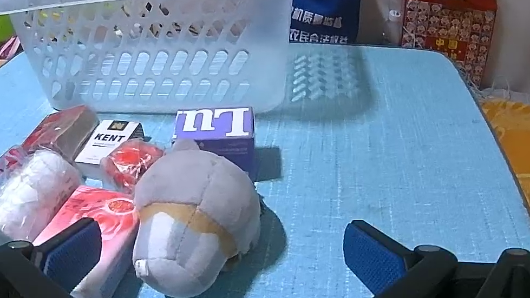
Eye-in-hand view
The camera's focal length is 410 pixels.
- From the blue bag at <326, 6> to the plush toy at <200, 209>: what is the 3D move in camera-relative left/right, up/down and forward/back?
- Left: 25.2 cm, down: 32.4 cm, back: 70.8 cm.
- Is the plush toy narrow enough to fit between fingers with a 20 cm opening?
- Yes.
